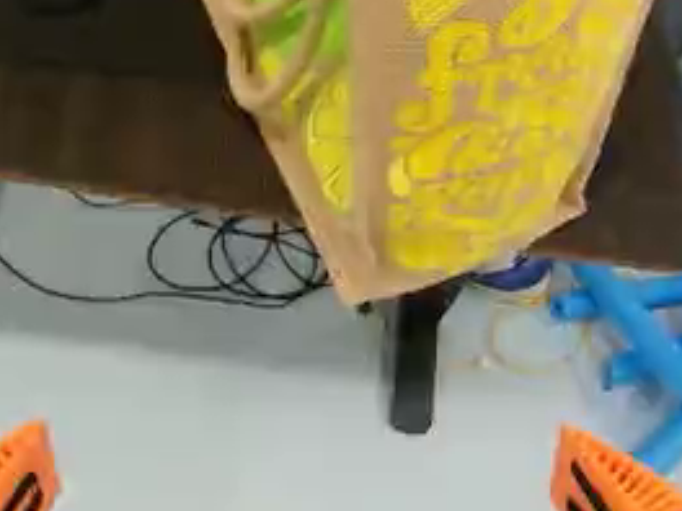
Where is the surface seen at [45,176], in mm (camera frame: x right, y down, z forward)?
(-231, -61, 475)

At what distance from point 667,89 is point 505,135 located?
356 millimetres

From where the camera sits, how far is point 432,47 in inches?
11.79

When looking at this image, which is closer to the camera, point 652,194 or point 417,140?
point 417,140

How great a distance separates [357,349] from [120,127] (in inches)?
28.48

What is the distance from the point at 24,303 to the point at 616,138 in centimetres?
98.0

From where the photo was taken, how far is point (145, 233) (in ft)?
3.91

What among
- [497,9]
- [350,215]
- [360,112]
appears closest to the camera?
[497,9]

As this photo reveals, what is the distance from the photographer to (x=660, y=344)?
1.05m

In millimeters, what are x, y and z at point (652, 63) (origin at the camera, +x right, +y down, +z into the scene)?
(303, -186, 639)

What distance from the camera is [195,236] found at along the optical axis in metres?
1.21

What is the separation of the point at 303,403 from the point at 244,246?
336 mm

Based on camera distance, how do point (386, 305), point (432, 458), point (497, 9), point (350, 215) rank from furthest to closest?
point (386, 305) > point (432, 458) > point (350, 215) > point (497, 9)

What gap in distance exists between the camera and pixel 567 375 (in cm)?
117.6

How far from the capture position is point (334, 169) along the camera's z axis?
1.533ft

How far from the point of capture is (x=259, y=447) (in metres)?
1.02

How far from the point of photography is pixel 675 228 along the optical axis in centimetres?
53.9

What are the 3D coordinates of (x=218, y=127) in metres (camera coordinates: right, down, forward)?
(-0.103, -0.105, 0.522)

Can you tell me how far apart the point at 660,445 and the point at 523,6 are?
100.9cm

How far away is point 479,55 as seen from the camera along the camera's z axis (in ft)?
1.01

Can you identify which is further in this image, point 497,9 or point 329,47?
point 329,47

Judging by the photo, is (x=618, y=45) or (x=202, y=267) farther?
(x=202, y=267)

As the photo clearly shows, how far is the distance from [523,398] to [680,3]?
705 mm
